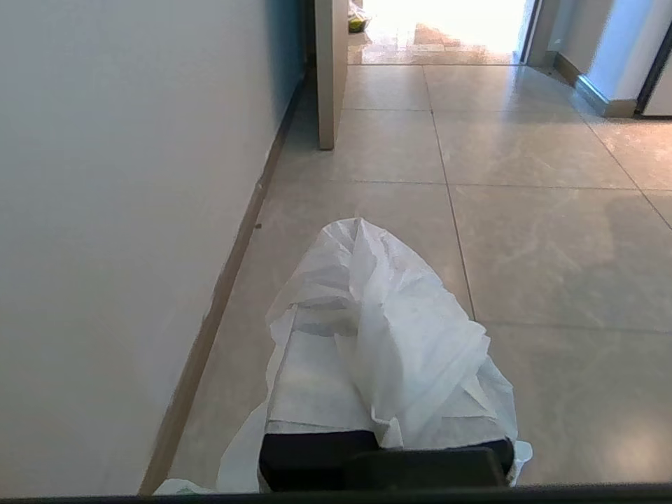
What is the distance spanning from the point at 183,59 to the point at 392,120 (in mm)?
1249

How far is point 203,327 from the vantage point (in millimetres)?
983

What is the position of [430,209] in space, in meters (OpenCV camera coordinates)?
(0.288, -0.130, 1.433)

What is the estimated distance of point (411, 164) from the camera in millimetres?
1644

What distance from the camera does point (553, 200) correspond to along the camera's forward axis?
147.1 centimetres

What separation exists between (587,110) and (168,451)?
6.761 feet

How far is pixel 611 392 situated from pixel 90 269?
974 millimetres

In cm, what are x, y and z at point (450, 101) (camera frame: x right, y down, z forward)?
(50.8, -67.1, 208.1)

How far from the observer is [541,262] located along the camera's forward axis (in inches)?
48.75

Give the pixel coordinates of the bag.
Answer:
(393, 316)

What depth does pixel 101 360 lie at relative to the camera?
59.4 cm

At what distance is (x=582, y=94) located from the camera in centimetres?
211.4

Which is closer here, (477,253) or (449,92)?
(477,253)

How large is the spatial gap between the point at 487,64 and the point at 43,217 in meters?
2.486

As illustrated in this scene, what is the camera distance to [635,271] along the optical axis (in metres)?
1.215

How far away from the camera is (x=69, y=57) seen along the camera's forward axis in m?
0.503

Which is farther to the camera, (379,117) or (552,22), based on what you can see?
(552,22)

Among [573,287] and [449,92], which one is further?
[449,92]
